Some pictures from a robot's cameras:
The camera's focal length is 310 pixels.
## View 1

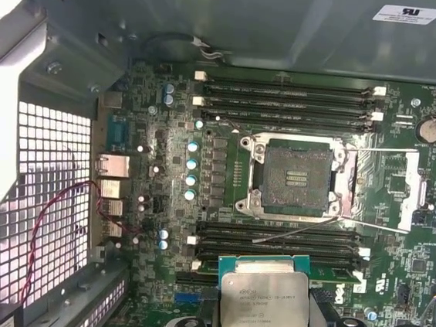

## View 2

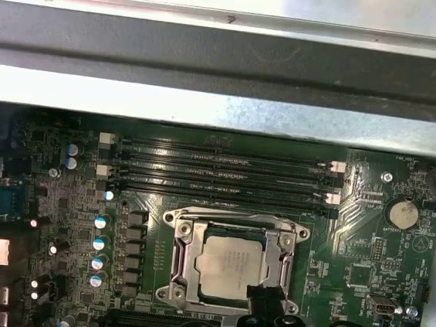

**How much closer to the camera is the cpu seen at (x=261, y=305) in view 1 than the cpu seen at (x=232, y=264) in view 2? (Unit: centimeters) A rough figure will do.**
6 cm.

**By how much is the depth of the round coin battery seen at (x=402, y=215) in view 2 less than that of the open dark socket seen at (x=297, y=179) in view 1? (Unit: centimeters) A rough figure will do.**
6 cm.

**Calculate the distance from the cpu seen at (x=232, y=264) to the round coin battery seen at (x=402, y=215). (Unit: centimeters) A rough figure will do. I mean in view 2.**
Approx. 12 cm.

